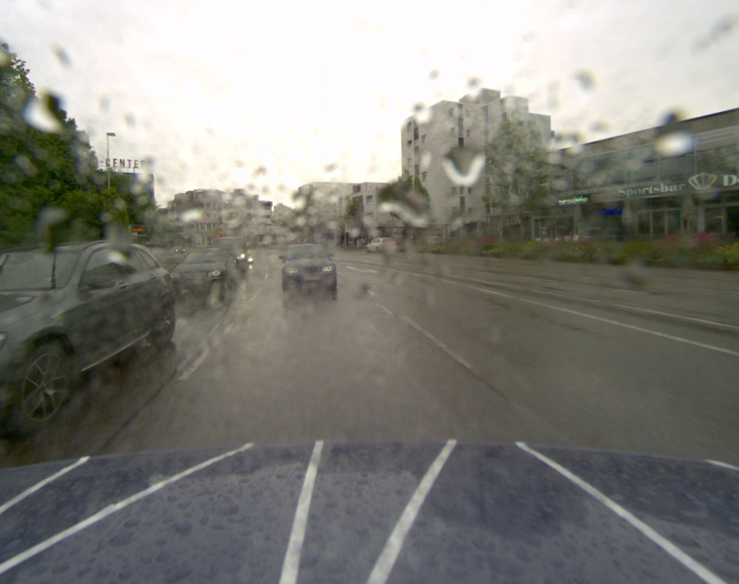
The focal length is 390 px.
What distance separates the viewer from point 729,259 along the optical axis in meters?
14.1

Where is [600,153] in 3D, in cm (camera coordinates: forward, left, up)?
(3050, -1694, 1047)

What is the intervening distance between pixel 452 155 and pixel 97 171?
43.6 m

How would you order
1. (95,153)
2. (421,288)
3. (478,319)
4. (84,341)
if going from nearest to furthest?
1. (84,341)
2. (478,319)
3. (421,288)
4. (95,153)

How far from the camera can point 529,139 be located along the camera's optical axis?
98.6 feet

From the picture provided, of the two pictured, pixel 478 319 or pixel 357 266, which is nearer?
pixel 478 319

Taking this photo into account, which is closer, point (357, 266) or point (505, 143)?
point (357, 266)

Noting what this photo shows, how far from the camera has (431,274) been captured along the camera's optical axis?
16.5 metres

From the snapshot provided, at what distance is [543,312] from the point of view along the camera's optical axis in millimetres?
8582

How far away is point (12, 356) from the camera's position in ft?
9.31

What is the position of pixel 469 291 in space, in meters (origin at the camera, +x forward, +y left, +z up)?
(11.79, -2.80, 0.09)

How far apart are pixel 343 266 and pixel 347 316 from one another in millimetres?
13784

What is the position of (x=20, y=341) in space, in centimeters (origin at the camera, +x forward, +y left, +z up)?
(296, 287, -41)

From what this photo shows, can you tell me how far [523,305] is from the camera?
30.4ft

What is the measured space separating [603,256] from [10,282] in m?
19.5

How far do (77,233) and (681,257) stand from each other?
20.8 metres

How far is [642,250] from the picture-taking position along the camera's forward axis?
16.7 meters

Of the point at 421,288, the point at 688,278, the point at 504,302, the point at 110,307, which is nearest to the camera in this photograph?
the point at 110,307

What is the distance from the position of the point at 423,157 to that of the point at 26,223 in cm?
5510

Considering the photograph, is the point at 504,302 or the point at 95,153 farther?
the point at 95,153

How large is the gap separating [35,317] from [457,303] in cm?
830

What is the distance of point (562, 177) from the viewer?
109 feet

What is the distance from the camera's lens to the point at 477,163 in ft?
185
